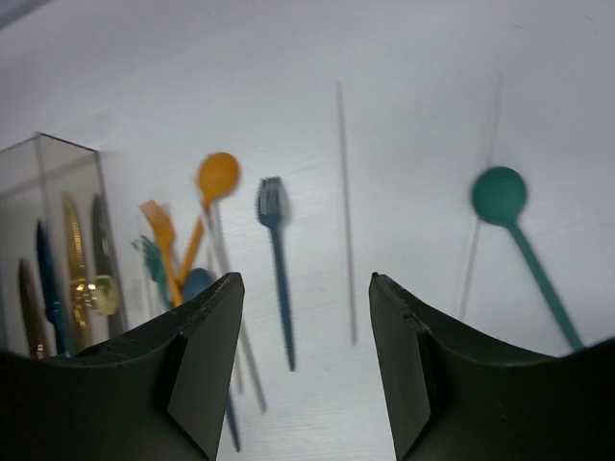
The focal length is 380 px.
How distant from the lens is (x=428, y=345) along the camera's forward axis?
7.9 centimetres

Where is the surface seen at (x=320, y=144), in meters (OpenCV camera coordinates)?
(0.015, -0.076, 0.342)

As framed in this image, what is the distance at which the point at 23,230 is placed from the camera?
0.448 meters

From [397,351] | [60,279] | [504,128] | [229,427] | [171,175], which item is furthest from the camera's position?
[60,279]

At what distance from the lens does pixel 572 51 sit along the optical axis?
0.285 m

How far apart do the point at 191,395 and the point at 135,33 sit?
44.4cm

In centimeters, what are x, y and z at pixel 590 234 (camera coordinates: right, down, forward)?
(21.1, 0.4, 27.5)

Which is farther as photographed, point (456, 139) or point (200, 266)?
point (200, 266)

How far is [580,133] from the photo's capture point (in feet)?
0.920

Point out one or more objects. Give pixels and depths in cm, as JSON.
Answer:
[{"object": "teal spoon", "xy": [500, 195], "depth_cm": 28.3}]

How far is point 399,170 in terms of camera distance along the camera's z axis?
31.9 centimetres

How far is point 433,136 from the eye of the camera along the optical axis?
1.024 feet

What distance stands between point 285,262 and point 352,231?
6.7cm

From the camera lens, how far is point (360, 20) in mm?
337

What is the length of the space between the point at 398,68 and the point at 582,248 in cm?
20.3

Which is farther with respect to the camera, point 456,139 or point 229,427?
point 229,427

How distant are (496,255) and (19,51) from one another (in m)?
0.588

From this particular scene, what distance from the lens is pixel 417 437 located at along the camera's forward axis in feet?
0.272
